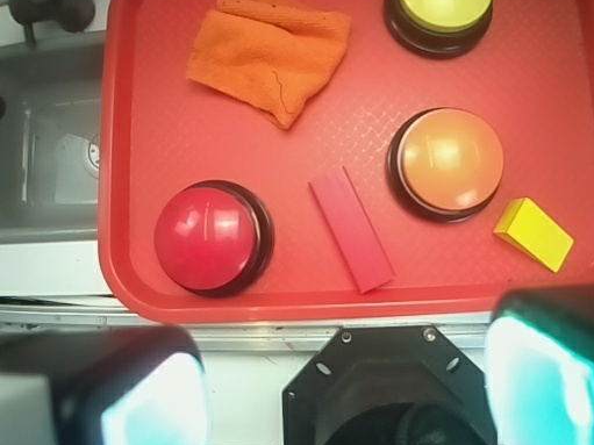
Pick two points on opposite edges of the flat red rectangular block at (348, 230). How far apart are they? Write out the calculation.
Physical size ≈ 2.9 cm
Opposite edges: (334, 237), (369, 221)
Size in pixels = √((369 - 334)² + (237 - 221)²) = 38 px
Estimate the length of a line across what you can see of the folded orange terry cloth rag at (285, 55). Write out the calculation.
Physical size ≈ 11.4 cm
Opposite edges: (206, 14), (329, 79)
Size in pixels = √((329 - 206)² + (79 - 14)²) = 139 px
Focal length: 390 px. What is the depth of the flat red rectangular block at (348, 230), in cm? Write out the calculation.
Depth = focal length · physical size / size in pixels = 390 · 2.9 / 38 = 29.8 cm
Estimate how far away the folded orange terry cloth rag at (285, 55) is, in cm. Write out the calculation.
Depth = focal length · physical size / size in pixels = 390 · 11.4 / 139 = 32.0 cm
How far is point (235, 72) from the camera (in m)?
0.305
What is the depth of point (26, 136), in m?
0.316
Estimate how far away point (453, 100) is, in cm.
30.4
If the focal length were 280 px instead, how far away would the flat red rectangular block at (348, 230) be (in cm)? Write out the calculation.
Depth = focal length · physical size / size in pixels = 280 · 2.9 / 38 = 21.4 cm
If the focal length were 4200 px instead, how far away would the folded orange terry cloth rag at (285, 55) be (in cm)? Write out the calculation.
Depth = focal length · physical size / size in pixels = 4200 · 11.4 / 139 = 344.5 cm
